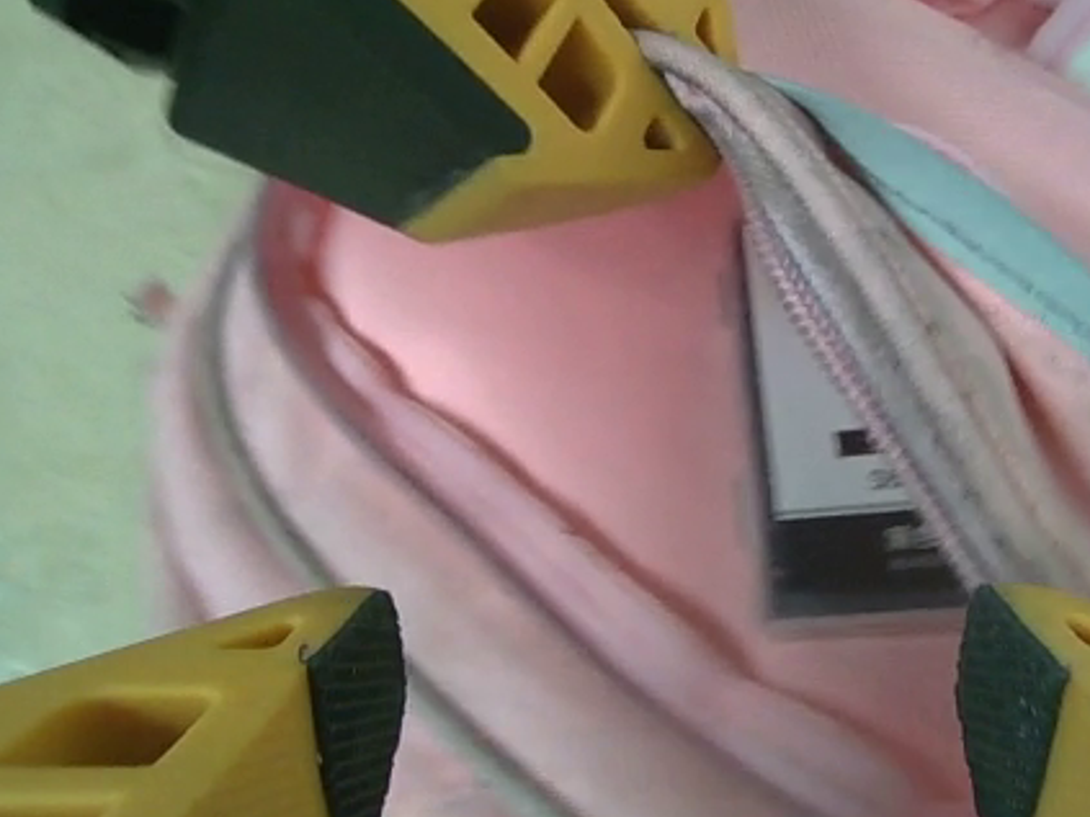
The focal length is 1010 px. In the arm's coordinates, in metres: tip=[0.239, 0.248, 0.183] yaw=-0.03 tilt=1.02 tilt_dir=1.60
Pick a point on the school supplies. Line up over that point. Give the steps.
School supplies: at (849, 480)
Spot straight below the gripper: (745, 757)
Error right in the picture ≈ 0.020 m
Error up in the picture ≈ 0.045 m
Picture right, in the arm's axes = (cos(yaw), sin(yaw)) = (cos(-0.03), sin(-0.03)) = (1.000, -0.030)
Picture up, in the arm's axes = (-sin(yaw), cos(yaw)) = (0.030, 1.000)
Move = error right · picture right + error up · picture up = 0.020 · (1.000, -0.030) + 0.045 · (0.030, 1.000) = (0.021, 0.044) m
Goal = tip + move = (0.239, 0.248) + (0.021, 0.044) = (0.260, 0.292) m
Distance to move = √(0.021² + 0.044²) = 0.049 m
Lined up before the move (within 0.02 m)? 0.049 ≥ 0.02, so no
